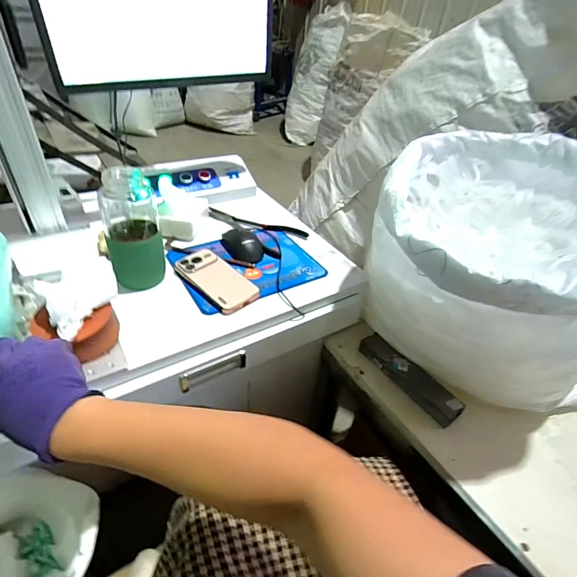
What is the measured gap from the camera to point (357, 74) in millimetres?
2025

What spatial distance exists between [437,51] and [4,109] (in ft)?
2.904

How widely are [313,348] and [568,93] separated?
0.696 m

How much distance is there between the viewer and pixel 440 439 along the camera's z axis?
573 millimetres

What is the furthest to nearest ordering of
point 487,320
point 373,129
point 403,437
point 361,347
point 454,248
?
point 373,129 > point 361,347 > point 403,437 > point 454,248 > point 487,320

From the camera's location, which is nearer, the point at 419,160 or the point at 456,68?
the point at 419,160

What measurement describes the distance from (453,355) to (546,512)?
0.766ft

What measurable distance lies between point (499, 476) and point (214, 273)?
1.789ft

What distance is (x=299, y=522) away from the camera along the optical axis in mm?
264

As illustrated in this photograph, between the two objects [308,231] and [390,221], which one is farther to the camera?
[308,231]

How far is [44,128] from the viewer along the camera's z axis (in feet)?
6.077

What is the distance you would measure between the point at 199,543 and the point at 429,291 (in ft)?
1.357

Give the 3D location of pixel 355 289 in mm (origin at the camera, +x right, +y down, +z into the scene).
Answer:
(127, 2, 698)

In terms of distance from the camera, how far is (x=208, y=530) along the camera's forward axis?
1.374 ft

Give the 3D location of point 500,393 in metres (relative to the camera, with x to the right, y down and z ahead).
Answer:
(0.346, 0.170, 0.597)

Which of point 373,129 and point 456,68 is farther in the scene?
point 373,129

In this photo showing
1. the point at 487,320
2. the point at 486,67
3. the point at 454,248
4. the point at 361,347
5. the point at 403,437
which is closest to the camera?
the point at 487,320

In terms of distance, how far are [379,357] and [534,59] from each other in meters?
0.674

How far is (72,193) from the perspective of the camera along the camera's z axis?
0.765 m

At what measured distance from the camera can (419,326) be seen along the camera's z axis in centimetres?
57.1

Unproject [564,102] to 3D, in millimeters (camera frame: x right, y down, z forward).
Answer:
(535, -361, 710)

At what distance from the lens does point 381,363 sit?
659 millimetres

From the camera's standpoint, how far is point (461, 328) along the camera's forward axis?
0.507 meters
